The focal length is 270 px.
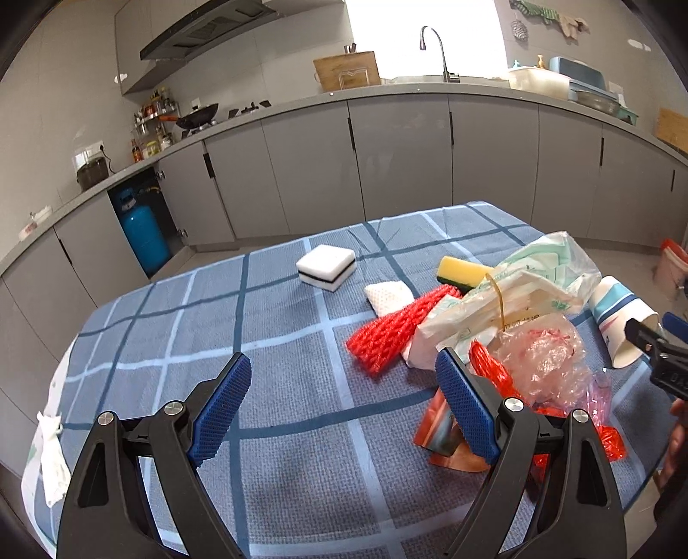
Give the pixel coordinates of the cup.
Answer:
(619,323)

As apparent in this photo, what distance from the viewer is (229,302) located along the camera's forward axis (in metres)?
0.340

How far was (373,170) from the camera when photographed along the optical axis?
3.640 ft

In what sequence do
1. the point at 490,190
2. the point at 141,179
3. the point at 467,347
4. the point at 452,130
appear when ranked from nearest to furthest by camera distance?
the point at 467,347, the point at 452,130, the point at 490,190, the point at 141,179

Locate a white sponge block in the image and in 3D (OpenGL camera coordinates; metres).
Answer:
[326, 266], at (-0.017, 0.019, -0.311)

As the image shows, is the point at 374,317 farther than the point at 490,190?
No

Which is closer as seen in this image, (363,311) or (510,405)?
(510,405)

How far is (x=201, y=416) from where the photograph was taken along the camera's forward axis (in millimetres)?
66

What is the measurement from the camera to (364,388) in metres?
0.211

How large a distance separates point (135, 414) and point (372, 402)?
260mm

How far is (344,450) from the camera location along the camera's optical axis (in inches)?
6.67

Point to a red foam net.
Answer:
(387, 335)

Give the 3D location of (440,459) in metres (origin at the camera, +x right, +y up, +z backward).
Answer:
(0.070, -0.126, -0.149)

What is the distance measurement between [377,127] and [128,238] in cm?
157.2

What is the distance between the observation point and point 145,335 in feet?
1.012

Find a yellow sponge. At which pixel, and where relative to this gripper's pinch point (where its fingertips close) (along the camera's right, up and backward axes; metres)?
[462, 268], offset (0.122, 0.049, -0.117)

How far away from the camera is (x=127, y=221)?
4.082ft

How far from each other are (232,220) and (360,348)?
147.8cm

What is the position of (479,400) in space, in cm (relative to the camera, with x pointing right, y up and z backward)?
(4.5, -3.8, -7.2)

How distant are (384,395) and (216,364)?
18.0 cm

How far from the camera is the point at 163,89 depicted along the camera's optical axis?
4.489 ft
